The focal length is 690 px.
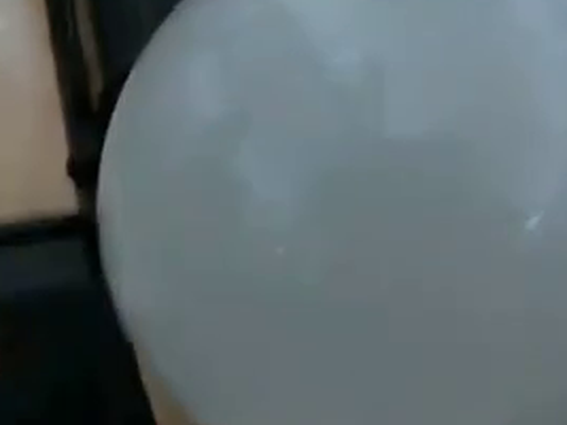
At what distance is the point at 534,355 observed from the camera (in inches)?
2.46

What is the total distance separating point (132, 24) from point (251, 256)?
2.68 inches

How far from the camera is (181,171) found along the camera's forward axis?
6.3 centimetres

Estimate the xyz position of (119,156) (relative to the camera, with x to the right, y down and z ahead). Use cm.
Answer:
(-1.6, -0.6, 6.8)

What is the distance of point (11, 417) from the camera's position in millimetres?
68

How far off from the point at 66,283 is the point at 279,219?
10.7cm

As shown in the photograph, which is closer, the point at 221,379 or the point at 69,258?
the point at 221,379

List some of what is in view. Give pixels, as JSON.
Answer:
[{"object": "white dome", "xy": [402, 181]}]

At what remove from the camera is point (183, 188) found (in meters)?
0.063

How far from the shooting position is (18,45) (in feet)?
1.291

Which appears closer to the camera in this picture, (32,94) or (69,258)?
(69,258)

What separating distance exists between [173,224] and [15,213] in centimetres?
23.5

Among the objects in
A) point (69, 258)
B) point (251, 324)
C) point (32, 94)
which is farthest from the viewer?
point (32, 94)

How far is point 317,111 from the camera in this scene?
6.1 centimetres

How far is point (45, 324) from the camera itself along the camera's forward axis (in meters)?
0.149

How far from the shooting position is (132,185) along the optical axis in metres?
0.066

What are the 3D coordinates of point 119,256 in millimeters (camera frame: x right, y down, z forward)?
(-16, 4, 68)
